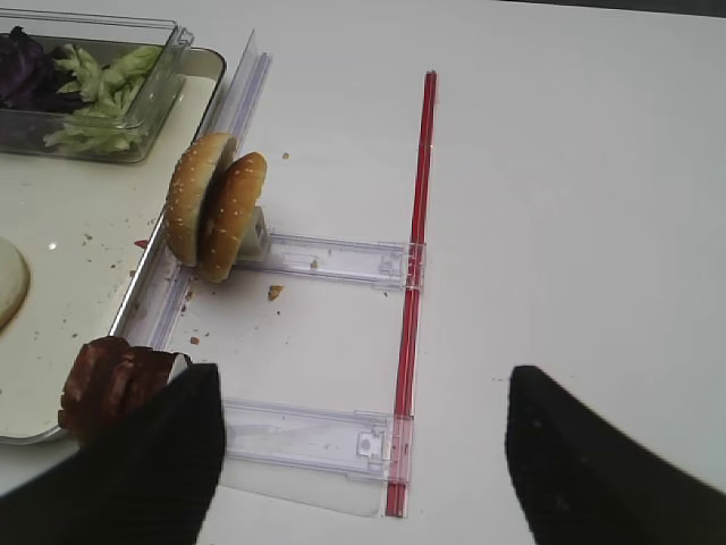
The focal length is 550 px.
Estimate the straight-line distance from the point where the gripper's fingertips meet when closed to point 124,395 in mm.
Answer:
215

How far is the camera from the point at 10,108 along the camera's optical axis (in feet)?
1.52

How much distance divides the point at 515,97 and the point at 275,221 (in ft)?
0.86

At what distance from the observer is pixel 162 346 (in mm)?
366

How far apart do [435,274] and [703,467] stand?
20.1 centimetres

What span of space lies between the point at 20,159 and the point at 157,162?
11.1 centimetres

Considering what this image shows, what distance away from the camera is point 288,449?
0.33 m

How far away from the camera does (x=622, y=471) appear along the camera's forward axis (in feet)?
0.25

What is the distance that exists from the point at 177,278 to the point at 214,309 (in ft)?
0.13

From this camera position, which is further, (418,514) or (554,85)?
(554,85)

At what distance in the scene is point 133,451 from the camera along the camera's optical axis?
3.24 inches

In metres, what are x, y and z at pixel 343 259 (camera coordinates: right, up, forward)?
(-0.017, -0.003, 0.411)

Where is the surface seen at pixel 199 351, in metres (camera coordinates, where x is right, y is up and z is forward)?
(-0.110, -0.063, 0.366)

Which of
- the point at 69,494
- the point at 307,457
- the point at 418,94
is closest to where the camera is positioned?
the point at 69,494

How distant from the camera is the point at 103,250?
0.41 meters

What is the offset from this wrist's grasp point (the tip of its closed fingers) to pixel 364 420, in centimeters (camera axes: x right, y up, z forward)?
(-0.1, -6.8, 22.1)

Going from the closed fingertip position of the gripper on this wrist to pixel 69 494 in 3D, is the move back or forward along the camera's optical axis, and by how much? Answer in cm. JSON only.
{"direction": "back", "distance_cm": 4.8}

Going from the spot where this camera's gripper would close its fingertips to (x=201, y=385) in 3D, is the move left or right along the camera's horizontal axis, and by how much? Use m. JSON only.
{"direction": "left", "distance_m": 0.031}

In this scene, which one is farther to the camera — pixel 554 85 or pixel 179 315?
pixel 554 85

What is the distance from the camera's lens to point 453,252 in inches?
16.42

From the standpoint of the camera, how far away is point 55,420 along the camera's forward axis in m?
0.34

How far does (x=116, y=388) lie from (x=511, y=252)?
0.28 meters

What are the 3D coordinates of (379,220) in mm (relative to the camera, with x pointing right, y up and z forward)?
(11, 27, 433)

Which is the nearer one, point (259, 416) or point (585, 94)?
point (259, 416)

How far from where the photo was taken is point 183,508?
3.85 inches

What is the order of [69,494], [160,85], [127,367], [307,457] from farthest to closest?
[160,85], [307,457], [127,367], [69,494]

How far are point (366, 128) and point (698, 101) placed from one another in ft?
1.03
